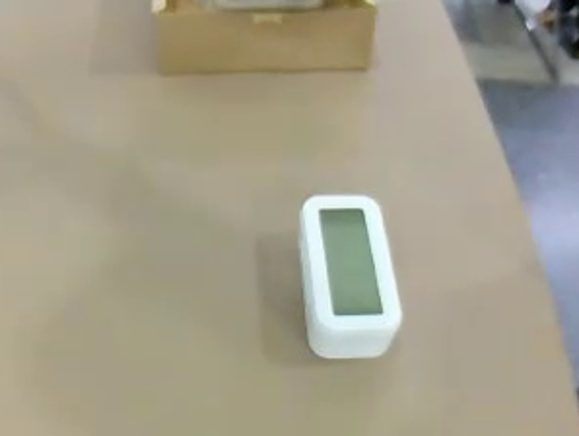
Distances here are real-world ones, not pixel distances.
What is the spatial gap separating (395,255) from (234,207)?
158 millimetres

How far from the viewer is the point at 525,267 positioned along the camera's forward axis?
2.130 feet

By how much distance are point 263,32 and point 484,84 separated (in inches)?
65.64

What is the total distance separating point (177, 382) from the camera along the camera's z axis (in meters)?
0.549

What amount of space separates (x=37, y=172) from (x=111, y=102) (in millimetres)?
124

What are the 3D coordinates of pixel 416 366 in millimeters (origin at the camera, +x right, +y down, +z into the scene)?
(107, 121, 573)

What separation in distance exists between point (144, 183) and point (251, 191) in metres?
0.105

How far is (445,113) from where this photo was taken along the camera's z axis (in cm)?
77.8

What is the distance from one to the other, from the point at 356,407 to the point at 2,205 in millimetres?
388

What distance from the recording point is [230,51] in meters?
0.774

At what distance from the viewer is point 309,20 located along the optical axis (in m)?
0.753

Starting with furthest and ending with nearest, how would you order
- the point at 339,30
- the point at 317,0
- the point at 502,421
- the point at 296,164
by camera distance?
the point at 317,0 → the point at 339,30 → the point at 296,164 → the point at 502,421

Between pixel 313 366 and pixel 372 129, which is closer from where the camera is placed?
pixel 313 366

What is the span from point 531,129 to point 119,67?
5.434 feet

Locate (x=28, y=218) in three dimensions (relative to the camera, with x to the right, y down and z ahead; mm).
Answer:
(-249, -1, 645)

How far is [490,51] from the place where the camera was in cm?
239.1

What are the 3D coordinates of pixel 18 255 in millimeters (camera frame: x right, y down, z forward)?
(-248, 33, 616)

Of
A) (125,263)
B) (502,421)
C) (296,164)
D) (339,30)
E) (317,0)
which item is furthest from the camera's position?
(317,0)

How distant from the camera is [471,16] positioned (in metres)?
2.520

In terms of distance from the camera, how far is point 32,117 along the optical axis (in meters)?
0.736

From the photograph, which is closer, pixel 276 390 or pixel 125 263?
pixel 276 390

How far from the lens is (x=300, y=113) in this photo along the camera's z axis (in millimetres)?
760

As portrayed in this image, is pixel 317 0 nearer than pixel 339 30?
No
